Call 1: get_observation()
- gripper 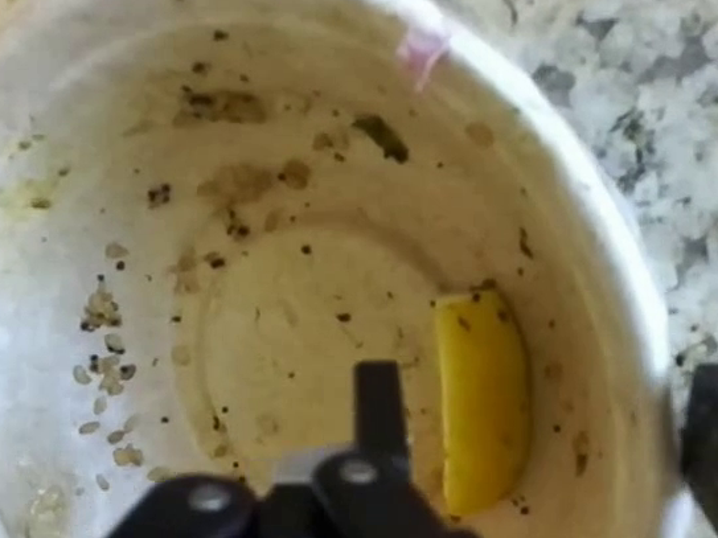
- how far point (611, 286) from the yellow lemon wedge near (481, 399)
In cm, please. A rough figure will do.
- 6 centimeters.
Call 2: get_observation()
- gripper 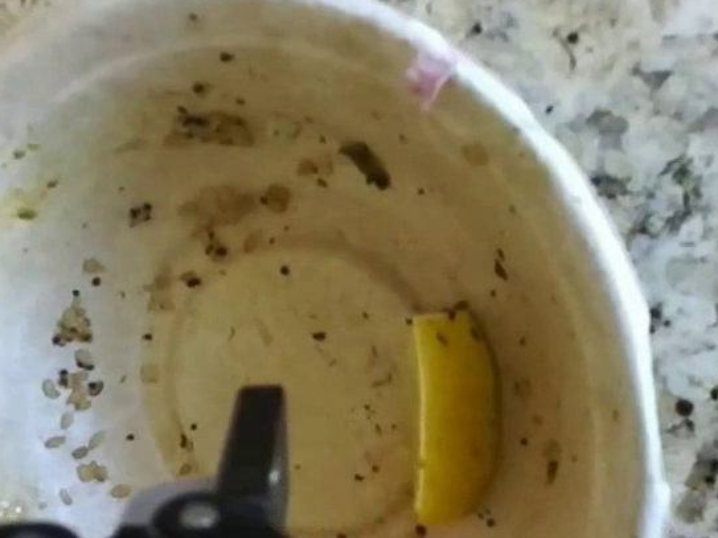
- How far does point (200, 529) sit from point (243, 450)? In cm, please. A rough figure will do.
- 2 centimeters.
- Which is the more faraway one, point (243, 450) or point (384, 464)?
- Point (384, 464).
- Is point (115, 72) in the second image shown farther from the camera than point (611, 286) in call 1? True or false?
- True.
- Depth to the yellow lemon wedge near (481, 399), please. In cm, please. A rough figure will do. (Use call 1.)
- 22 centimeters.
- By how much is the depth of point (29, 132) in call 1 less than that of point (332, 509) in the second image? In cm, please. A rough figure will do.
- 5 centimeters.
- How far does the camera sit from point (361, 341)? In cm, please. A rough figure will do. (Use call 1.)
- 25 centimeters.
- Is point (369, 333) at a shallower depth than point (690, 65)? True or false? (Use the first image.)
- False.
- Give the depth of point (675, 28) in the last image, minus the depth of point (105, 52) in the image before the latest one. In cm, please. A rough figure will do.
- 3 centimeters.
